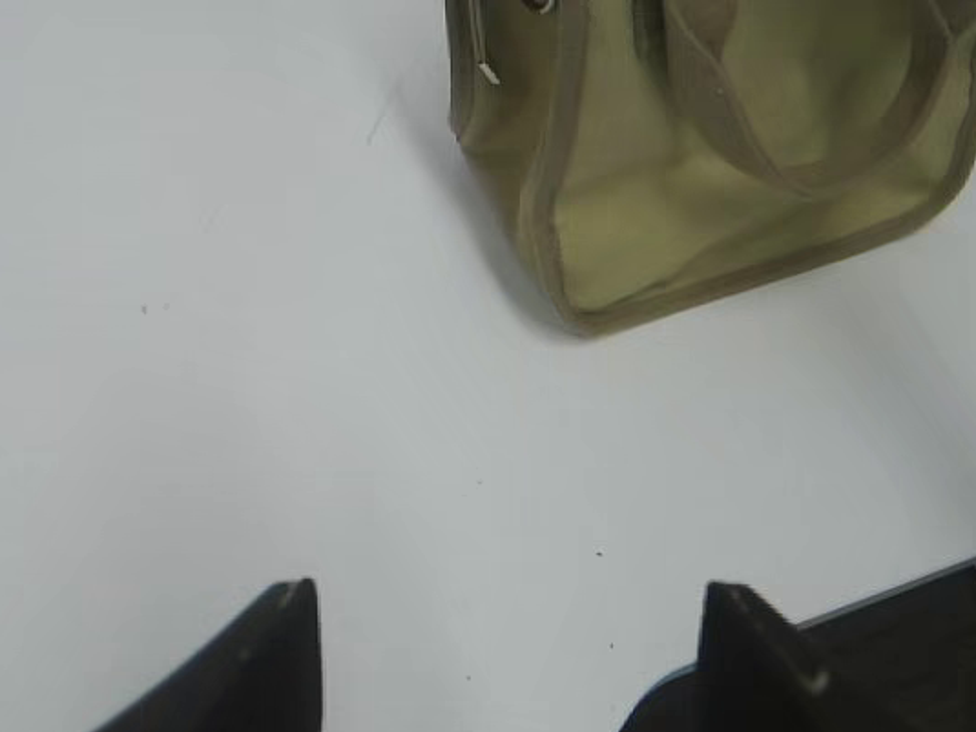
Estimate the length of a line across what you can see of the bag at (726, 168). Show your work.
Actual size ≈ 24.3 cm
Edge pixels: (473, 168), (971, 168)
Apparent size = 971 − 473 = 498 px
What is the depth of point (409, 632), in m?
0.350
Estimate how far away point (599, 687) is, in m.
0.342
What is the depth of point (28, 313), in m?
0.420
